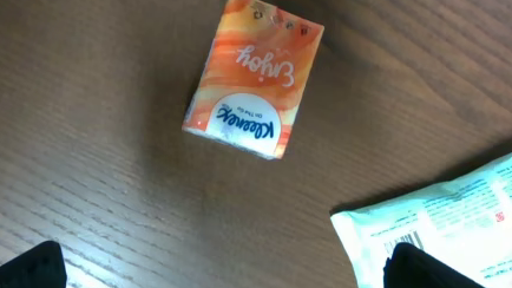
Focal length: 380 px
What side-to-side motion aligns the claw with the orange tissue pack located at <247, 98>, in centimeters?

right by 1.3 cm

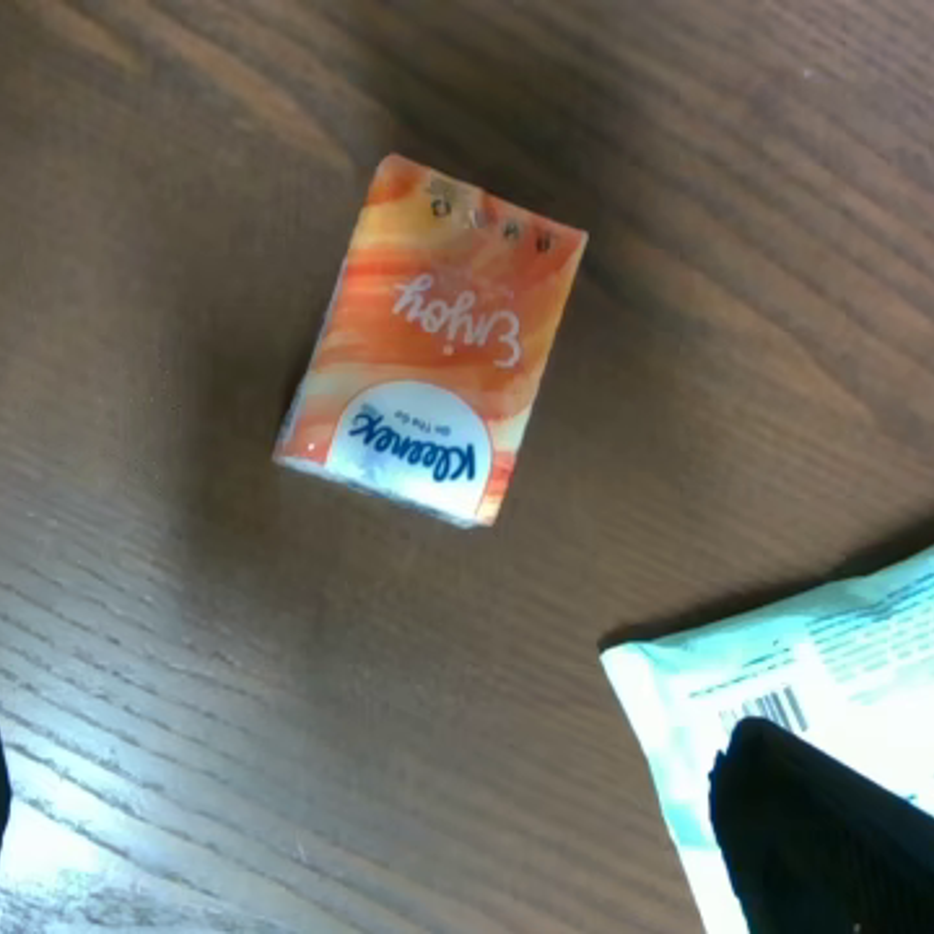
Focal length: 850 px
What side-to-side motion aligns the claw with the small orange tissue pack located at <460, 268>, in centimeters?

right by 2.5 cm

